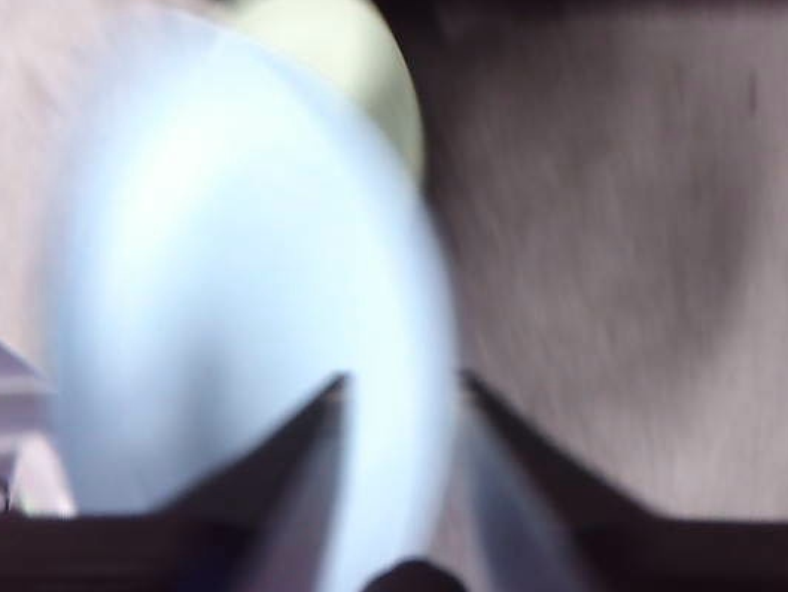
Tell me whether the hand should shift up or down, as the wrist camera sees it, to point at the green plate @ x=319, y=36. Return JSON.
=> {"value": "up"}
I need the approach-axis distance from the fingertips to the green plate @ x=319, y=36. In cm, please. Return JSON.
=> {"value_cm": 21.8}
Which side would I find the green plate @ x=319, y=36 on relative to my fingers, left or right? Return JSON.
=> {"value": "left"}
